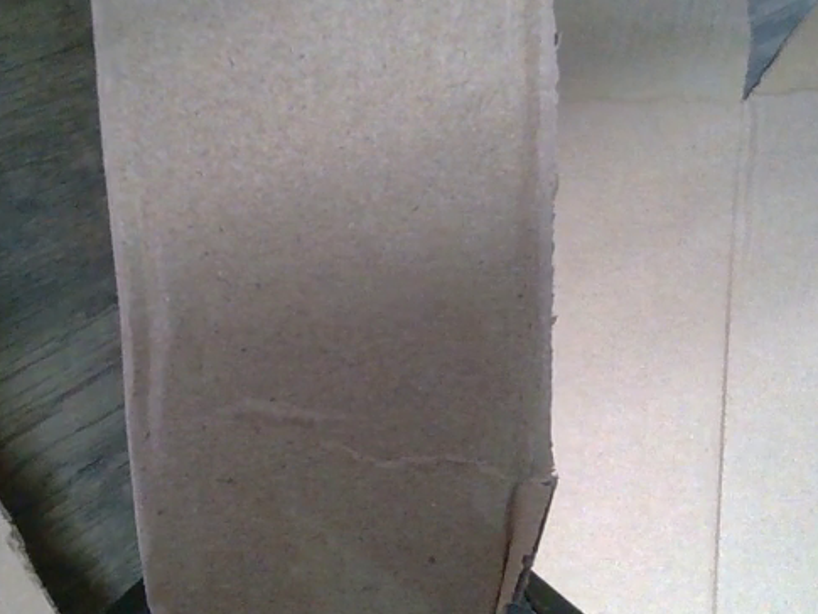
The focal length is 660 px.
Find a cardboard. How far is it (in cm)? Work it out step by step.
Position in the image: (326, 125)
Edge pixels: (125, 357), (548, 357)
Size in pixels = 548 − 125 = 423 px
Physical size ≈ 4.6 cm
Depth = focal length × physical size / size in pixels = 660 × 4.6 / 423 = 7.2 cm
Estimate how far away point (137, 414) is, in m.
0.07
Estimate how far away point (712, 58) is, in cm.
21.1
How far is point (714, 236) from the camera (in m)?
0.22
